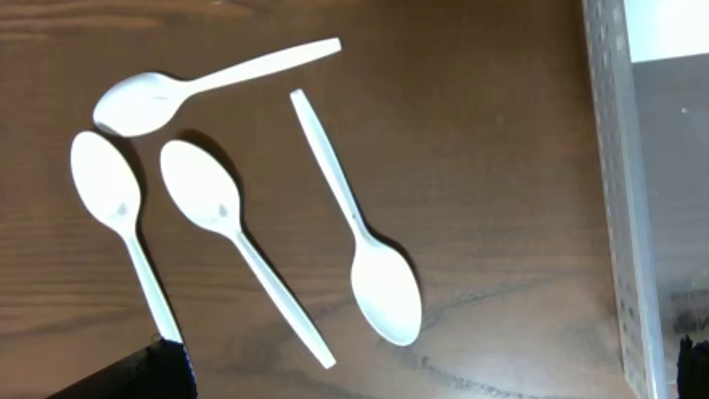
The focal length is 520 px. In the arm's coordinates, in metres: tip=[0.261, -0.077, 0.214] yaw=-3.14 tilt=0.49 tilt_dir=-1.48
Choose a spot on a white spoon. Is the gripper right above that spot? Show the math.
White spoon: at (105, 177)
Spot straight below the gripper: (443, 254)
Offset right in the image ≈ -0.214 m
Offset up in the image ≈ 0.044 m
Image right, in the arm's axes = (cos(yaw), sin(yaw)) = (cos(-3.14), sin(-3.14)) = (-1.000, -0.002)
Image up, in the arm's axes = (-sin(yaw), cos(yaw)) = (0.002, -1.000)
Move = offset right · image right + offset up · image up = -0.214 · (-1.000, -0.002) + 0.044 · (0.002, -1.000) = (0.214, -0.044) m
Target = tip + move = (0.261, -0.077) + (0.214, -0.044) = (0.475, -0.121) m
Distance to move = √(0.214² + (-0.044)²) = 0.218 m
Lined up (within 0.02 m)? 0.218 ≥ 0.02, so no
